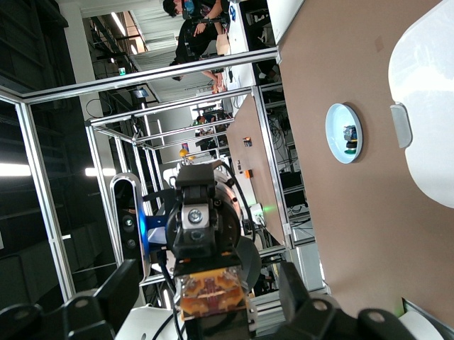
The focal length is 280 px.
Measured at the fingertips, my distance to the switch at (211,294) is 27 mm.
